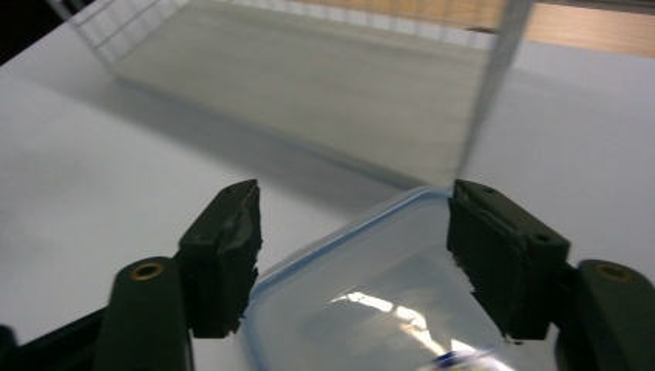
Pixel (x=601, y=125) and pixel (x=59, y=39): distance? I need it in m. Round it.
0.63

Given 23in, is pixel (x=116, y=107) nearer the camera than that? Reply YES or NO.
YES

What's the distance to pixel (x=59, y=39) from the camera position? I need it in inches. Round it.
18

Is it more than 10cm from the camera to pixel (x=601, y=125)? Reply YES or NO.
YES

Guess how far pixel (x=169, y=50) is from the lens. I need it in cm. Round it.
38

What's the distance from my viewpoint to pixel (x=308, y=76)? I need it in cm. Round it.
32

